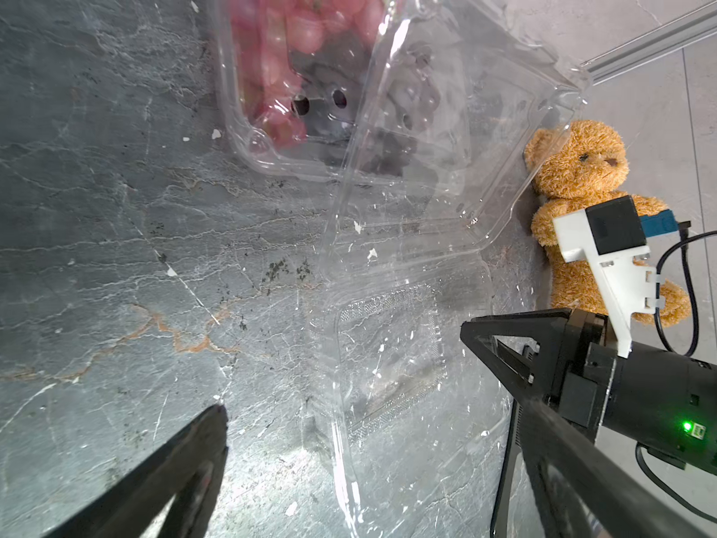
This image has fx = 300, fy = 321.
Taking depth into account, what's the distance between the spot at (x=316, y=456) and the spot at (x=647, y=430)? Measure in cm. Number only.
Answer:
20.6
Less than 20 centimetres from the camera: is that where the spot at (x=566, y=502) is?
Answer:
yes
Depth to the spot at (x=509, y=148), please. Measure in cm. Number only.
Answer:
41.2
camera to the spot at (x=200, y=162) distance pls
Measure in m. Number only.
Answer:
0.172
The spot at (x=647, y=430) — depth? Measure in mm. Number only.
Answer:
174
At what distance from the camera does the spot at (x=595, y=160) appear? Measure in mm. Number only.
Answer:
380
